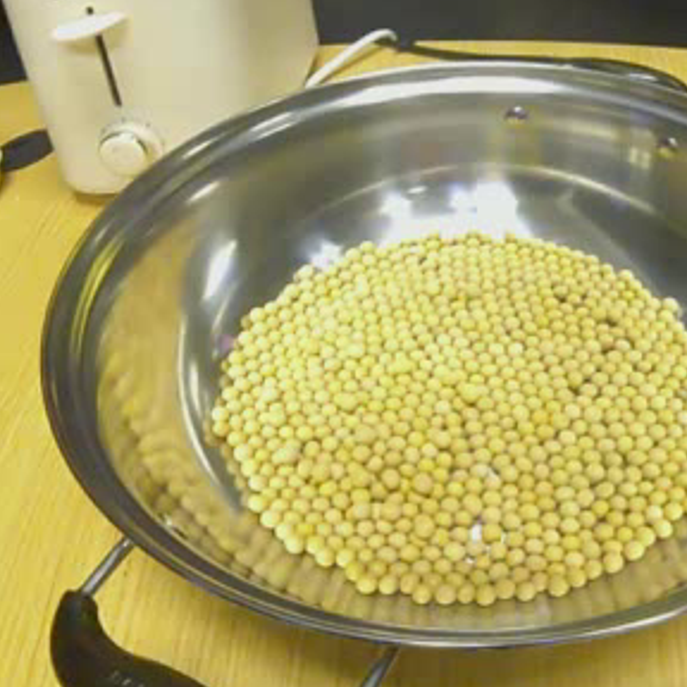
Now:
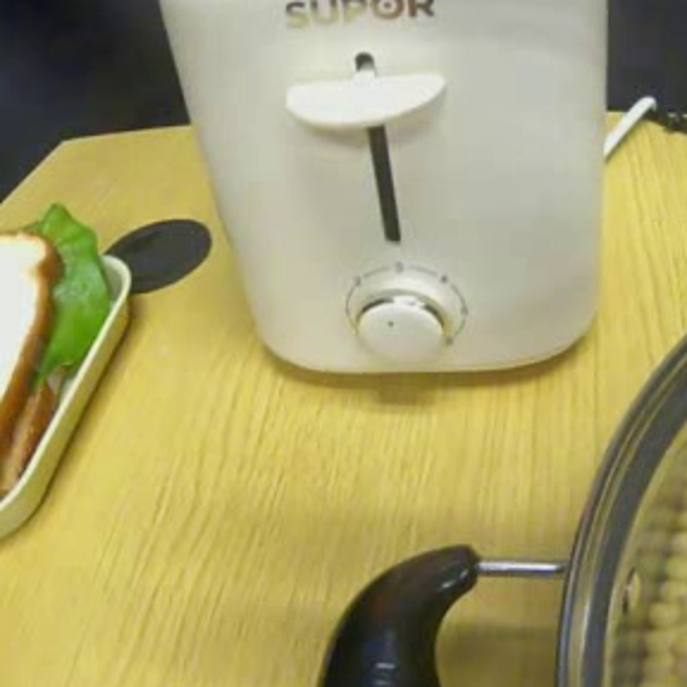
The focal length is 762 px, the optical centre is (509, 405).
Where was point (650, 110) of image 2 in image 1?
[383, 38]
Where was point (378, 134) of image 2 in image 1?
[100, 44]
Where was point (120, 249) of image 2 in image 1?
[4, 146]
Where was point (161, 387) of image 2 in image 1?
[10, 216]
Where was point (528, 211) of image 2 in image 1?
[187, 82]
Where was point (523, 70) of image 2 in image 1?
[170, 5]
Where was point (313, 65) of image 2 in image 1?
[69, 14]
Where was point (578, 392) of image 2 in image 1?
hidden
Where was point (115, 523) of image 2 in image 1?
out of view
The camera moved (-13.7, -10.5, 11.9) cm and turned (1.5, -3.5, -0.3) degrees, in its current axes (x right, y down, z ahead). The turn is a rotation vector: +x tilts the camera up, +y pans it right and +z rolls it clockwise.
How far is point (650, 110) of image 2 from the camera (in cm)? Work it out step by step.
Match in image 1: (383, 38)
Lens distortion: too large to triangulate
Depth by eye ≈ 39.5 cm
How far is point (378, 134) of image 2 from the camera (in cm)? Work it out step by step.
Match in image 1: (100, 44)
Lens distortion: too large to triangulate
Depth by eye ≈ 17.4 cm
